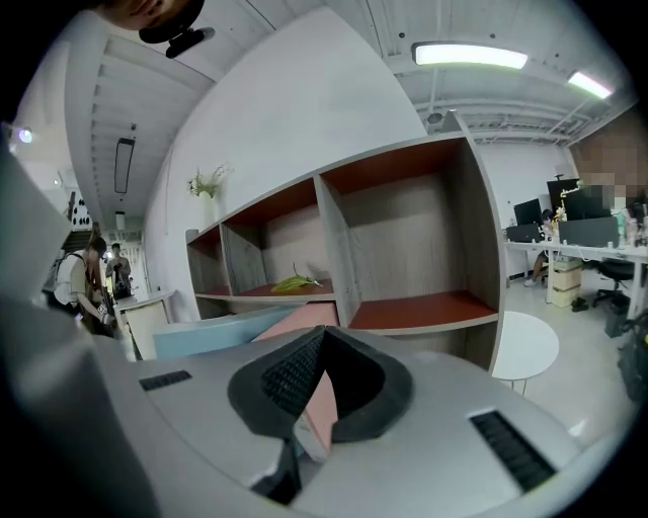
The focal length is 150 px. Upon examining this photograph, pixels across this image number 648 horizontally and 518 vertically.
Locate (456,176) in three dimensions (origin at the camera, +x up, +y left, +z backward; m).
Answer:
(0.153, -0.253, -0.229)

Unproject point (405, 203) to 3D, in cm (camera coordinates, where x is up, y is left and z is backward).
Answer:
(10.7, -16.5, -29.6)

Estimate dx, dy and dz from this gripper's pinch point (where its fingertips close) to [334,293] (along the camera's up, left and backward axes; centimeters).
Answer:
(-1.1, -1.7, -13.2)

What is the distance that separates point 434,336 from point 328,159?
513mm

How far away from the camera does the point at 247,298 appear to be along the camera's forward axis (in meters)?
0.321

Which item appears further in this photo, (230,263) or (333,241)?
(230,263)

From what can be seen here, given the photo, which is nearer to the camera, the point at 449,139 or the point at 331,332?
the point at 331,332

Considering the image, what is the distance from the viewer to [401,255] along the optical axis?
308 millimetres

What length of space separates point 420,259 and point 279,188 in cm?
32.1

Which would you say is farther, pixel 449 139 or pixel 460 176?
pixel 460 176

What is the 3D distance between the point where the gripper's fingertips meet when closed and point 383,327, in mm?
154

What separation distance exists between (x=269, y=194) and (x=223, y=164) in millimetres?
513

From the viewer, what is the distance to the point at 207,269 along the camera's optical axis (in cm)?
52.1

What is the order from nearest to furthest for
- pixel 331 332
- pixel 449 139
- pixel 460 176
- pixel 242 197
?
pixel 331 332 < pixel 449 139 < pixel 460 176 < pixel 242 197

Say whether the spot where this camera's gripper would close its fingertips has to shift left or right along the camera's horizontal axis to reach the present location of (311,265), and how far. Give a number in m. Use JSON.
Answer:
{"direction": "left", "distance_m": 0.038}

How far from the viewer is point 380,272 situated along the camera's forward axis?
32.8 centimetres

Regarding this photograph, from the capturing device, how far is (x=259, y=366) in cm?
5.6

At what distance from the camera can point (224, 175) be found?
54.4cm

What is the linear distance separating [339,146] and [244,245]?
1.228 ft

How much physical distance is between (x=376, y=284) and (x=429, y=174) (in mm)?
271

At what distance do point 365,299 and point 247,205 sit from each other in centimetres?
34.6

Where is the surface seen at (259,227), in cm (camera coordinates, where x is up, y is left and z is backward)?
(8.6, 21.9, -45.8)

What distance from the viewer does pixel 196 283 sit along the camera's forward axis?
47.5 centimetres

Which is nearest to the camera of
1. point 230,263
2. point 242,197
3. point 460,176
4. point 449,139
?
point 449,139

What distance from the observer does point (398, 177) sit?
282 millimetres

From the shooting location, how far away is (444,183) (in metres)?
0.258

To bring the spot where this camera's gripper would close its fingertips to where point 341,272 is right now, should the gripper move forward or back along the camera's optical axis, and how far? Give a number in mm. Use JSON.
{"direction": "forward", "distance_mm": 146}
